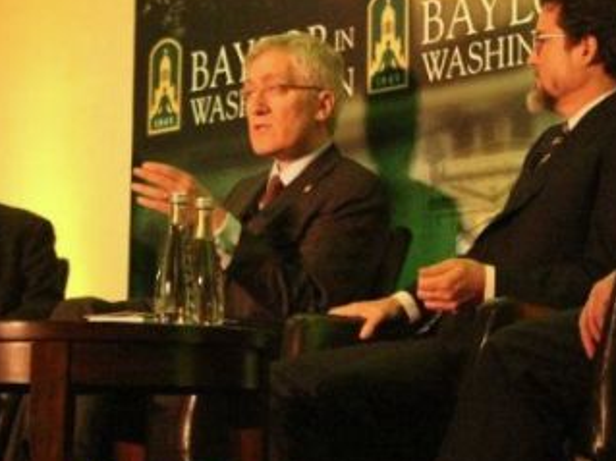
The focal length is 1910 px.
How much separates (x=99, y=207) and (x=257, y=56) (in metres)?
1.38

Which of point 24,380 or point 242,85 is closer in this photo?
point 24,380

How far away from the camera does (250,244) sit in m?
4.17

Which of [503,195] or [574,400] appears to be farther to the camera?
[503,195]

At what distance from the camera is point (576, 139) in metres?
3.76

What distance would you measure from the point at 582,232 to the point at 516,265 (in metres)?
0.14

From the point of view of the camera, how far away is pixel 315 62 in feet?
14.8

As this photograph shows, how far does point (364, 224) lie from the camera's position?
4311mm

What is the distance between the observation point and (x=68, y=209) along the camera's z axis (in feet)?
19.5

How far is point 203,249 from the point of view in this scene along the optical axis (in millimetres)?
3221

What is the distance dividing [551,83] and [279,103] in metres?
0.83

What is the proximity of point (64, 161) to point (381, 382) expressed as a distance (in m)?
2.59

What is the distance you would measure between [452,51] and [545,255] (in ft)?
3.87

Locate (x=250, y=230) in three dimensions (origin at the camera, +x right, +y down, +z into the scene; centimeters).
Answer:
(-13, 0, 436)

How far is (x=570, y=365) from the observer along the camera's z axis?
287cm

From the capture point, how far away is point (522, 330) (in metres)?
2.92

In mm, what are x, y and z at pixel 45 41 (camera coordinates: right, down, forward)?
(-835, -602, 6099)

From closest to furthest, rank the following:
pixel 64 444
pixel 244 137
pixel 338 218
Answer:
pixel 64 444, pixel 338 218, pixel 244 137

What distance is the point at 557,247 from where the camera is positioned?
367 cm

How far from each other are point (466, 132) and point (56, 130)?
5.83 ft

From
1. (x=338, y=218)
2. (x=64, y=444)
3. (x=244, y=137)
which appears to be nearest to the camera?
(x=64, y=444)

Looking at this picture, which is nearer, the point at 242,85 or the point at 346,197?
the point at 346,197

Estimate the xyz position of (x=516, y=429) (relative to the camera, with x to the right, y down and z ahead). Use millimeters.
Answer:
(314, 299, 2866)
